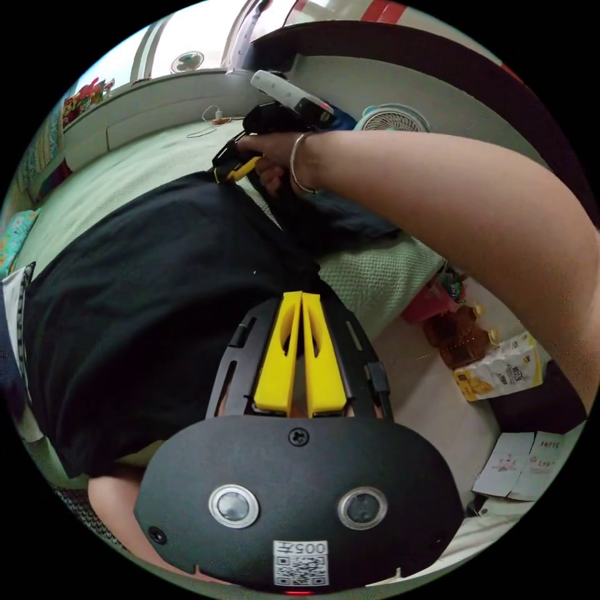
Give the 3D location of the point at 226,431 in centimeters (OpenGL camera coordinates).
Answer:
(-2.6, -4.2, -4.5)

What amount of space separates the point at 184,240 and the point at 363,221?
30.1cm

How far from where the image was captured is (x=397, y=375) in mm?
880

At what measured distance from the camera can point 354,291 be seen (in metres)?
0.26

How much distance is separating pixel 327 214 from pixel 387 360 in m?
0.90

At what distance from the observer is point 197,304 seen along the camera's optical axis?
0.525 ft

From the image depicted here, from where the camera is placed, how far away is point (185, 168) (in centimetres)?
32.0

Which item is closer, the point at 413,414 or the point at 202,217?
the point at 202,217

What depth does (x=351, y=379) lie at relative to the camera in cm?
7.1

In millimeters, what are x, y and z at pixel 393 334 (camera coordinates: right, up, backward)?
(546, -178, -974)

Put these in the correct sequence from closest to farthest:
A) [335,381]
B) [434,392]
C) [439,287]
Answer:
[335,381], [439,287], [434,392]

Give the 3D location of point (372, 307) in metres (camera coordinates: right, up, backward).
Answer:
(0.116, -0.005, -0.281)

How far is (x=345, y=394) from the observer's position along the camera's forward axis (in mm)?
66

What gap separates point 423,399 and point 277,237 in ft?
3.98

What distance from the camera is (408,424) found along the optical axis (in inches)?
30.33

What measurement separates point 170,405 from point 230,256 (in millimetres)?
175

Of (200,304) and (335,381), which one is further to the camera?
(200,304)

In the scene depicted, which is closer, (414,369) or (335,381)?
(335,381)

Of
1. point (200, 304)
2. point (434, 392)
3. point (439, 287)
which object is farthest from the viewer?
point (434, 392)

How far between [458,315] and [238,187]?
1.22 meters

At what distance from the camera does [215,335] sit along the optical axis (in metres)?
0.16

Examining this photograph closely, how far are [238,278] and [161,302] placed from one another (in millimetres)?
92

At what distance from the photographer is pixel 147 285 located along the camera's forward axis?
16.1 cm
